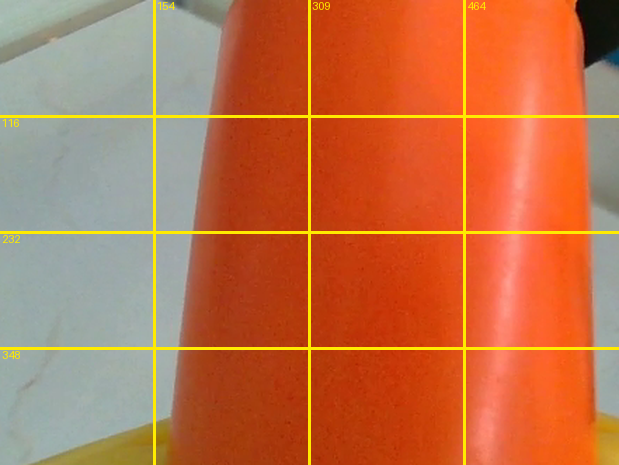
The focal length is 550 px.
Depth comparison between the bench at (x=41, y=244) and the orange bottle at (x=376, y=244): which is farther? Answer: bench
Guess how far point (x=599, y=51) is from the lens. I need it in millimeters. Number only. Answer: 129
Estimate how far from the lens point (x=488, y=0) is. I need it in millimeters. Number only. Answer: 59
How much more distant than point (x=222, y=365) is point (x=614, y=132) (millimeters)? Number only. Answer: 529
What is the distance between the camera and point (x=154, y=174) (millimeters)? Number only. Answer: 454
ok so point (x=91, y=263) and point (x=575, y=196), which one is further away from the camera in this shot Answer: point (x=91, y=263)
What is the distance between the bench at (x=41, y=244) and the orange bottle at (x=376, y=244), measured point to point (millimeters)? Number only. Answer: 376
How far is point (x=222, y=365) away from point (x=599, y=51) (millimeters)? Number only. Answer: 123
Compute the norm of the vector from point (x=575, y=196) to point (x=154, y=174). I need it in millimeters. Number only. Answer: 422
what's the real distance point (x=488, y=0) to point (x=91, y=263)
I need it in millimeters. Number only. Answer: 364
